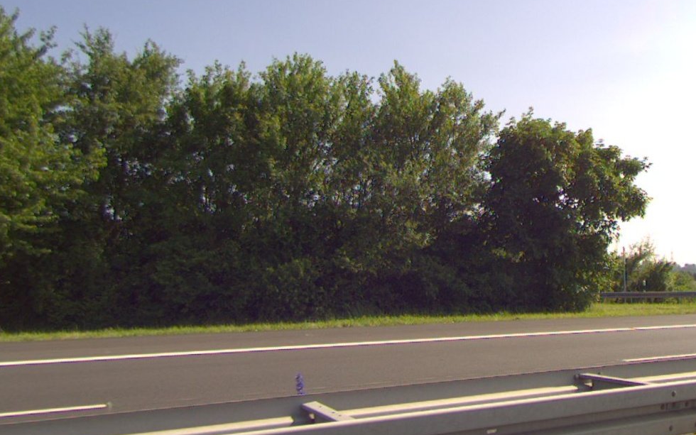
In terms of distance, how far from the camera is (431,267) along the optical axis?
20.3m

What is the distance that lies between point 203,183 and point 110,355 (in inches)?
495

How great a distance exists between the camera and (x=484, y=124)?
23069 mm

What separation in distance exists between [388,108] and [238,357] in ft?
42.3

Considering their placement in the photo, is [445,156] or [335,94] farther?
[335,94]

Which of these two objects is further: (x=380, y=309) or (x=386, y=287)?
(x=386, y=287)

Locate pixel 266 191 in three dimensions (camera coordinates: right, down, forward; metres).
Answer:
(-2.43, -0.77, 21.86)

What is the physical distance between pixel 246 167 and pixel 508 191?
8.51 metres

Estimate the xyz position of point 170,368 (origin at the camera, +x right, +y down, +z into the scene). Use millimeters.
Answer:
(-2449, 2037, 9977)

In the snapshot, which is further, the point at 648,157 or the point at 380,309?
the point at 648,157

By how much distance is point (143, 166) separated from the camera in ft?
85.0

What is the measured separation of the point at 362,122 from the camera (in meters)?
23.5

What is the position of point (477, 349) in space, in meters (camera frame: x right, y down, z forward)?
(2.25, 2.21, 11.90)

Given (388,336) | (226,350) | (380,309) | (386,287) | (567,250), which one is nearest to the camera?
(226,350)

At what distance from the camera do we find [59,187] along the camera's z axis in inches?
890

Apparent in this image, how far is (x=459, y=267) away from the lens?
21.4 metres

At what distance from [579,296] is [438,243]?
531 centimetres

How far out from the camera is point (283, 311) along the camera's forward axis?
19.5 meters

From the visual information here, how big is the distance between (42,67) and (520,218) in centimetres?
1649

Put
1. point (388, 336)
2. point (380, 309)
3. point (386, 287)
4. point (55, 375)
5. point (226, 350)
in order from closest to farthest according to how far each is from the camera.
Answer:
point (55, 375) < point (226, 350) < point (388, 336) < point (380, 309) < point (386, 287)

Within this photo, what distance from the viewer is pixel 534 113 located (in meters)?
22.6

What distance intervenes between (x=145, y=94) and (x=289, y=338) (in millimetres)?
15529

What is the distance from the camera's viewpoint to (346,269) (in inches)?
836
